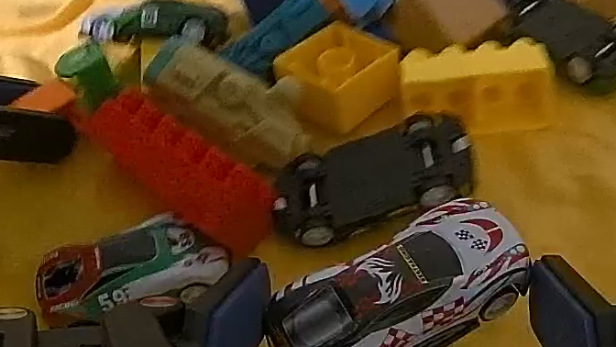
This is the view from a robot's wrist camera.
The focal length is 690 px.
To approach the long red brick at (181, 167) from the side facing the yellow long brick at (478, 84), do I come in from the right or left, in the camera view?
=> right
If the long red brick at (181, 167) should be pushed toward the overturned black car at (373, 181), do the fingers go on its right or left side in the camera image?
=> left
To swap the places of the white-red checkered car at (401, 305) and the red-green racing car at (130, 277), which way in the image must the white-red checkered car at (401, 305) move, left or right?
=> left
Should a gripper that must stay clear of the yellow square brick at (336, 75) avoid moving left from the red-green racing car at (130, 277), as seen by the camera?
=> no
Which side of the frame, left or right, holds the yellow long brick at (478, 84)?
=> right
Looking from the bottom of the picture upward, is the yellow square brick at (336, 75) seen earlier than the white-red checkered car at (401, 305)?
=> no
